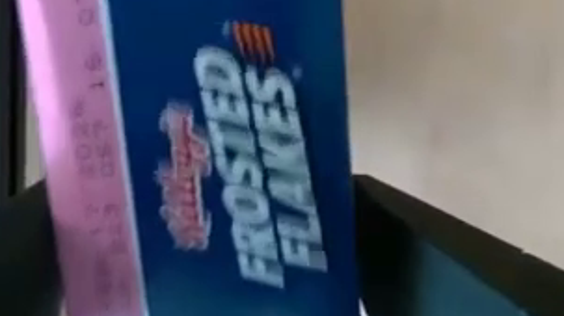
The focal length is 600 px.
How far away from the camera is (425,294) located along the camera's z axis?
8.7 cm

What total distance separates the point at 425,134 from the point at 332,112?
128 mm

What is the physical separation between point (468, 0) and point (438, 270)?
126mm

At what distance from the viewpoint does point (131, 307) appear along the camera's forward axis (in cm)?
8.5

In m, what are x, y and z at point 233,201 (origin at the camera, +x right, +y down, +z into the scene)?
(-0.007, 0.006, 0.081)

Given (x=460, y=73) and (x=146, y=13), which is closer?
(x=146, y=13)

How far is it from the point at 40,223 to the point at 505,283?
2.29 inches

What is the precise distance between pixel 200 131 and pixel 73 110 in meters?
0.017

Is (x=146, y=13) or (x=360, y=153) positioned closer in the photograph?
(x=146, y=13)

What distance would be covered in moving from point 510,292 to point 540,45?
137mm

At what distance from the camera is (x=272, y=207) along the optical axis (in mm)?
82

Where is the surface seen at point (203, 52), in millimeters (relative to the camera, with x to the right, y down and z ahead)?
(-10, -13, 76)

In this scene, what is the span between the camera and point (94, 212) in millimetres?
81

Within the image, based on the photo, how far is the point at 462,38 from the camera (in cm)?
19.2

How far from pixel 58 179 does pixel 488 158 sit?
6.05 inches

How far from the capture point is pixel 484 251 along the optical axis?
84 millimetres

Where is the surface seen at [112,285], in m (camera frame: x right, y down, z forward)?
(-0.024, 0.018, 0.084)

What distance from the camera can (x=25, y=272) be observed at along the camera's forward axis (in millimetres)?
74

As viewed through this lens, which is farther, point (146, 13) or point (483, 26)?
point (483, 26)

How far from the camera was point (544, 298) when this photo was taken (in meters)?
0.072

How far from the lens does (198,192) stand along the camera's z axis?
0.080 meters
